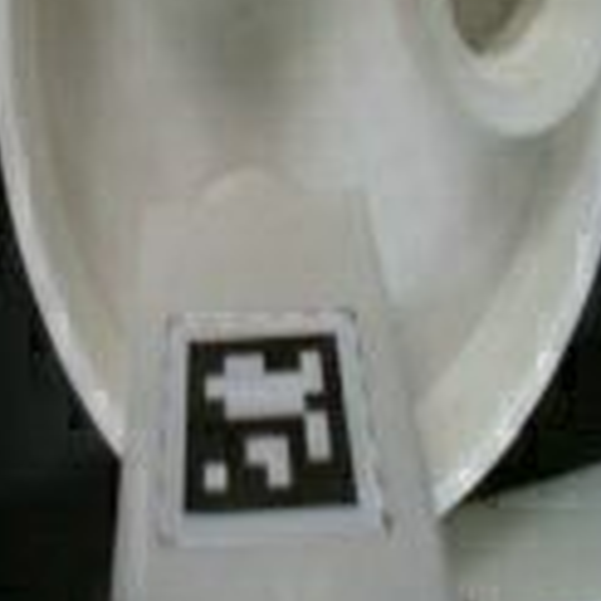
Input: Estimate depth: the spot at (554, 232). [centimetres] A rough figure will do. Spell it out.
Output: fifteen centimetres
Input: So how far away from us is the spot at (451, 495) in this picture? [centimetres] A rough figure will do. Spell it out.
Output: fifteen centimetres
Input: Is the spot at (432, 202) more than 26 centimetres from where the picture was taken?
Output: no
Input: From where this photo was taken, how far away is the spot at (481, 593)? [centimetres] A rough figure will do. Spell it out.
Output: fifteen centimetres
Input: How much distance separates the camera from the spot at (417, 2)? [centimetres] A rough figure will do. Spell it out.
Output: fourteen centimetres
Input: distance camera the spot at (549, 368)
[centimetres] A rough figure will do. Spell it out.
Output: fifteen centimetres
Input: Need depth of the spot at (334, 109) from the camera. [centimetres] A rough figure will do. Spell it out.
Output: fifteen centimetres
Input: What's the as-the-crow-flies distance from the spot at (417, 2) to the spot at (334, 109)? [centimetres] A rough figure will do. Spell it out.
Output: two centimetres
